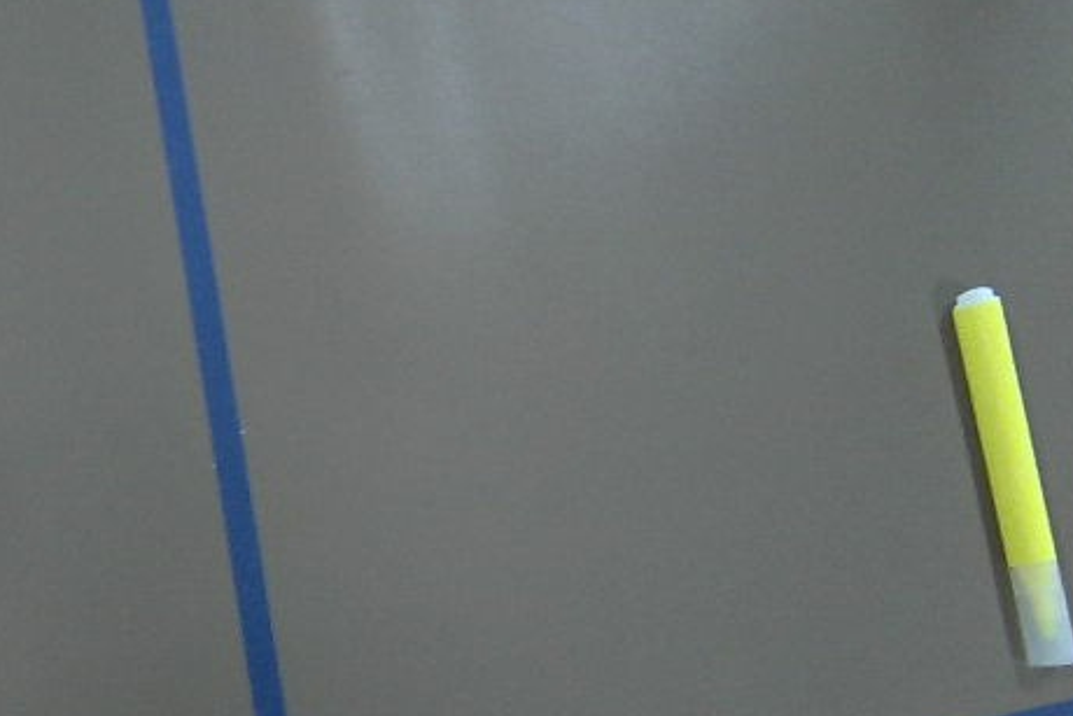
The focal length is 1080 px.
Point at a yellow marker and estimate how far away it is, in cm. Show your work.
Position in the image: (992, 378)
Edges: (973, 290), (1054, 664)
Size in pixels = √((1054 − 973)² + (664 − 290)²) = 383 px
True size ≈ 13.4 cm
Depth = focal length × true size ÷ size in pixels = 1080 × 13.4 ÷ 383 = 37.8 cm
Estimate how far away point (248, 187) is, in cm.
37.3
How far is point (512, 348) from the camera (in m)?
0.376
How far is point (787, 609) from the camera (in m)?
0.373
